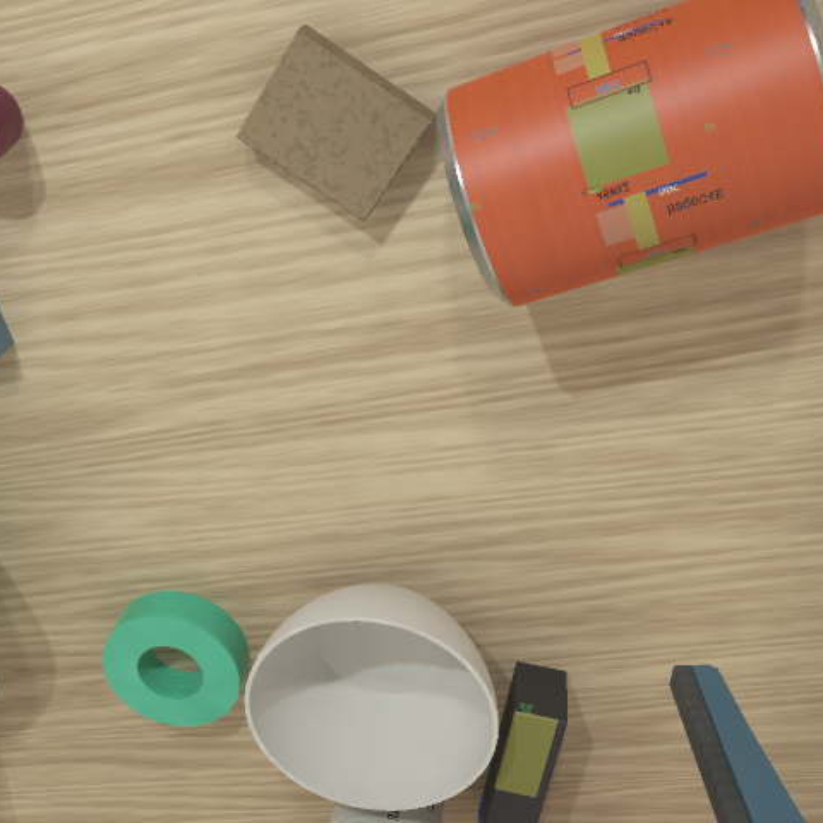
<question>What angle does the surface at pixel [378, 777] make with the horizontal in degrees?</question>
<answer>75</answer>
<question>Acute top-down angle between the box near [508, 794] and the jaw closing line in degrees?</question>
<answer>83</answer>
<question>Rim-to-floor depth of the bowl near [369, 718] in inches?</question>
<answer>1.9</answer>
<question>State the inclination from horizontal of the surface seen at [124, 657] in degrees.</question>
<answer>0</answer>
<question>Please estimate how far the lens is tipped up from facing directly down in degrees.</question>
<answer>29</answer>
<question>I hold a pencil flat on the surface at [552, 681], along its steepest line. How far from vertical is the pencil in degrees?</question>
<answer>0</answer>
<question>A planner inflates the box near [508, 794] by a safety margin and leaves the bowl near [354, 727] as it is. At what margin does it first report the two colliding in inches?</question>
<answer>0.4</answer>
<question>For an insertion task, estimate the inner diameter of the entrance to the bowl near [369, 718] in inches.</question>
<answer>4.1</answer>
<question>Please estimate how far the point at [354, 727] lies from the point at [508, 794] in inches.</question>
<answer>3.0</answer>
